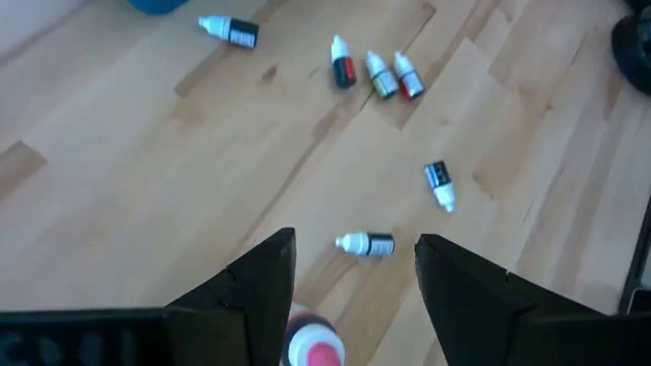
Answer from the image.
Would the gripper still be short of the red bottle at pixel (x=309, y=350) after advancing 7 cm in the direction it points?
nope

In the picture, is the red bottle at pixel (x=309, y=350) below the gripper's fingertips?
yep

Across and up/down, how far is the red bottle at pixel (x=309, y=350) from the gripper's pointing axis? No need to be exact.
left 2 cm, down 8 cm

